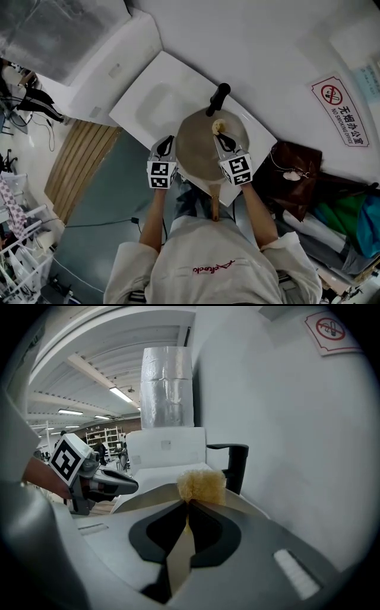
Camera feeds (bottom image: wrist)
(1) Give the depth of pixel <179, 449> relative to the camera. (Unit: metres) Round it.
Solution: Estimated at 0.55 metres.
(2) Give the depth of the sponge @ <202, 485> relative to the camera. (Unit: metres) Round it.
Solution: Estimated at 0.11 metres.
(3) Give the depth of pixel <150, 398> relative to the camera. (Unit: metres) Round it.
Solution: Estimated at 0.50 metres.
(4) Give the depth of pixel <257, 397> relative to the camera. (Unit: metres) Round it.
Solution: Estimated at 0.18 metres.
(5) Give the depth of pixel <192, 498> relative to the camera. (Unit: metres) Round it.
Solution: Estimated at 0.11 metres.
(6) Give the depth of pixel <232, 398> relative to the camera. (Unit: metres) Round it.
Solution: Estimated at 0.29 metres.
